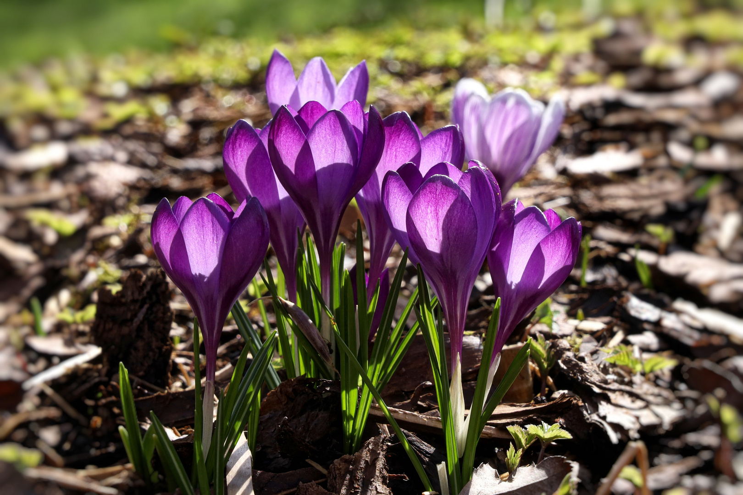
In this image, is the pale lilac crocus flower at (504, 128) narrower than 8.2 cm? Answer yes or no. yes
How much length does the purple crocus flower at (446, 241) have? I make the purple crocus flower at (446, 241) about 8.7 cm.
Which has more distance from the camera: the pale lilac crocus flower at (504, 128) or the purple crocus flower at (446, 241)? Farther: the pale lilac crocus flower
